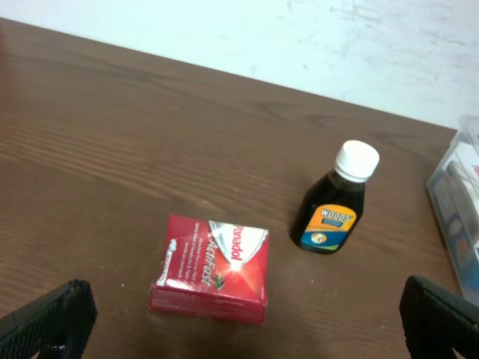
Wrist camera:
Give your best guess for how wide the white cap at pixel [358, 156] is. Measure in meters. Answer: 0.029 m
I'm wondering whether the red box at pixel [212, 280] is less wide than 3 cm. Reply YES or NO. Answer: NO
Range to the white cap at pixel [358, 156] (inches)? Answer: 9.9 in
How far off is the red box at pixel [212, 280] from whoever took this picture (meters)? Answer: 0.233 m
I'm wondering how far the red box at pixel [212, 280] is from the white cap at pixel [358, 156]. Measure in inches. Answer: 5.7 in
